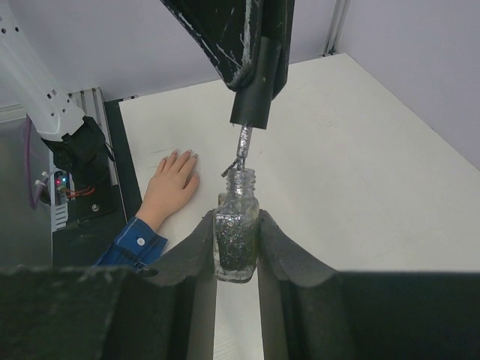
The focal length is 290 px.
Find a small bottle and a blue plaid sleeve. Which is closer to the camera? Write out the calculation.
Small bottle: at (235, 217), depth ≈ 11.5 cm
Blue plaid sleeve: at (137, 247), depth ≈ 45.3 cm
Compare the depths: 11.5 < 45.3
Closer: small bottle
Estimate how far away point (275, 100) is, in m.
0.763
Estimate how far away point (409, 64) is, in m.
0.720
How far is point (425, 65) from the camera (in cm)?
68.4
